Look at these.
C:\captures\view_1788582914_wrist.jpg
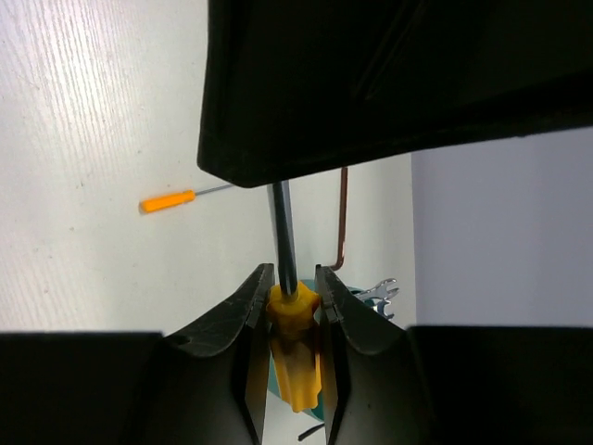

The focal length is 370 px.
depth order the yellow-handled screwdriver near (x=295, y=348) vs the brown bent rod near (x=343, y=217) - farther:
the brown bent rod
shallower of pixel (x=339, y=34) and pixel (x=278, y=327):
pixel (x=339, y=34)
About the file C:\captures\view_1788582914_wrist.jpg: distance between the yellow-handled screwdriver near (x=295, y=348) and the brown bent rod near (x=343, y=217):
44.0 centimeters
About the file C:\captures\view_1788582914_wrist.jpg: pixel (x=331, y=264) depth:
52.8 centimeters
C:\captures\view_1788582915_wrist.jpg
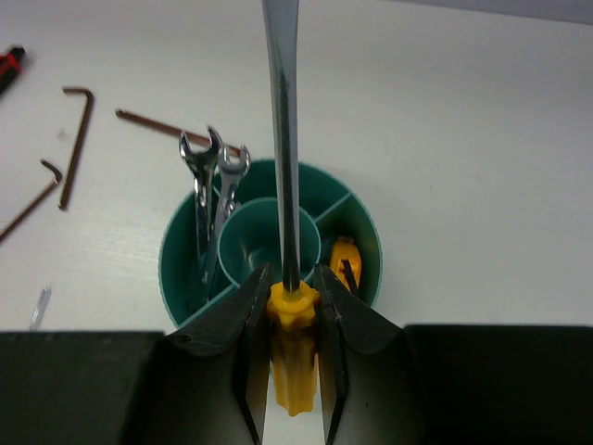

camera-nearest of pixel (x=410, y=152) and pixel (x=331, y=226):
pixel (x=331, y=226)
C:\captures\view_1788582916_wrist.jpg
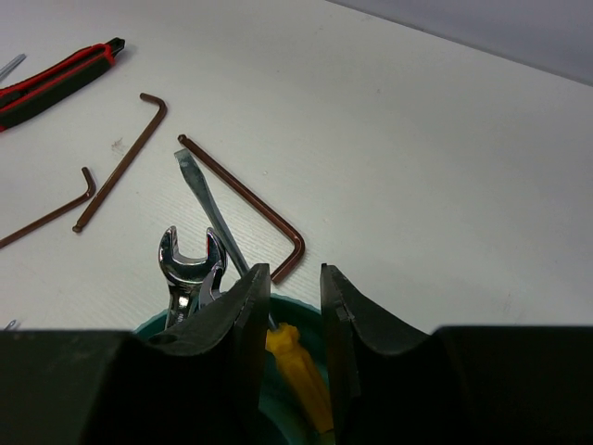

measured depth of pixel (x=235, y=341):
7.6 centimeters
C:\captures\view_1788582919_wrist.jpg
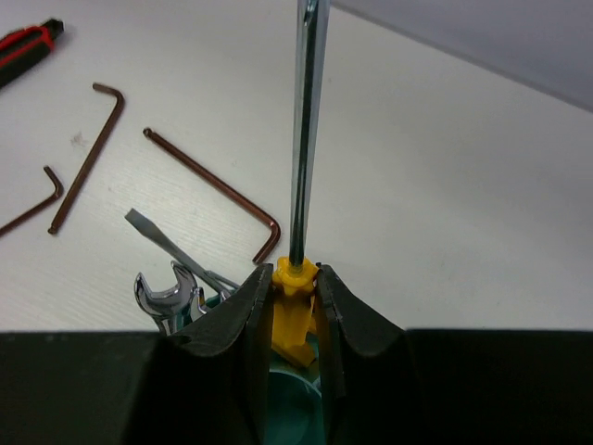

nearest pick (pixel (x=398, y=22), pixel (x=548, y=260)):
pixel (x=548, y=260)
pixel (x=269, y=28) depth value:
37.9 centimeters
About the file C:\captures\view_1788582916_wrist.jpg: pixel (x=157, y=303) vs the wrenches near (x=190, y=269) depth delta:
11.5 centimeters
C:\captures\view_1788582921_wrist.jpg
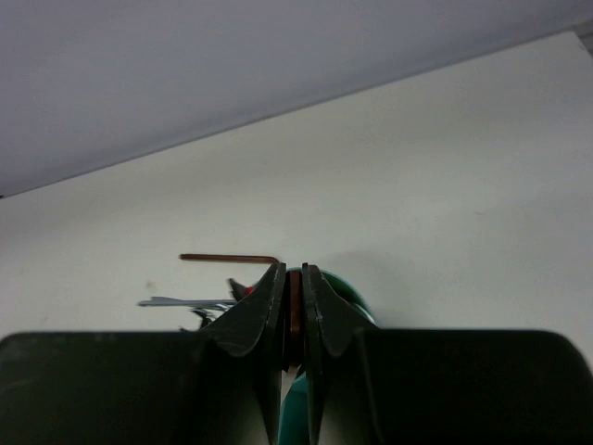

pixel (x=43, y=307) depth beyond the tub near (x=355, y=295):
25.6 centimeters
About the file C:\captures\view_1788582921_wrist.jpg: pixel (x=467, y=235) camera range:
39.3 centimeters
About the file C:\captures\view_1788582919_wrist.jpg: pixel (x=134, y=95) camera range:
34.3 centimeters
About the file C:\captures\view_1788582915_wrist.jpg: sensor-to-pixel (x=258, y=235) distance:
26.2 centimeters
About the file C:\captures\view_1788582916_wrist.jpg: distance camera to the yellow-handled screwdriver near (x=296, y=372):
15.0 centimeters
